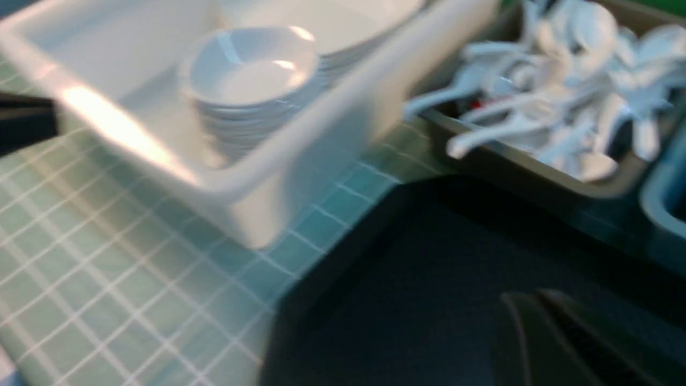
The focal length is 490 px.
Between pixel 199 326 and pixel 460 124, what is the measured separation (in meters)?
0.313

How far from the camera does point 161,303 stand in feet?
1.544

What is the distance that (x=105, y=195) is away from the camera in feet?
1.840

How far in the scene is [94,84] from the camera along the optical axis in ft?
2.077

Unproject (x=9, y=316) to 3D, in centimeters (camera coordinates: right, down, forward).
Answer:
(-33.3, 11.1, 47.2)

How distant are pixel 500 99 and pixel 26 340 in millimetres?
517

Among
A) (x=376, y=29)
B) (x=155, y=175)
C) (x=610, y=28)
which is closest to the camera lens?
(x=155, y=175)

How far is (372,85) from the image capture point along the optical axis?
0.449m

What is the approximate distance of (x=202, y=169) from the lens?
1.272 feet

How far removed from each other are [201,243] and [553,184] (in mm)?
349

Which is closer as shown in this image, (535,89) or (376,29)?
(535,89)

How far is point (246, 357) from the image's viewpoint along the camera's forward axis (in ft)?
1.414

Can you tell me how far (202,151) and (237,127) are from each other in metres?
0.156

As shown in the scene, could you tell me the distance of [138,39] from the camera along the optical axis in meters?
0.653

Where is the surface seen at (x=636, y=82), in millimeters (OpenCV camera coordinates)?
(259, -109, 447)

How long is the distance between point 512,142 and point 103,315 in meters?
0.428

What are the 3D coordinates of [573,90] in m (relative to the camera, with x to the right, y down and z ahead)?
(0.215, -0.108, 0.476)

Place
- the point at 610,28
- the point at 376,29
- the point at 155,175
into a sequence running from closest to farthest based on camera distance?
the point at 155,175, the point at 610,28, the point at 376,29

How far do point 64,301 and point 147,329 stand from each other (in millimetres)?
98

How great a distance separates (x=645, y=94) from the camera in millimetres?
458

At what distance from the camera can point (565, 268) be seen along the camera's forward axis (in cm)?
45.7

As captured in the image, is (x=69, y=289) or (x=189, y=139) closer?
(x=69, y=289)

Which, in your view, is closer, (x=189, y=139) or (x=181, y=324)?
(x=181, y=324)
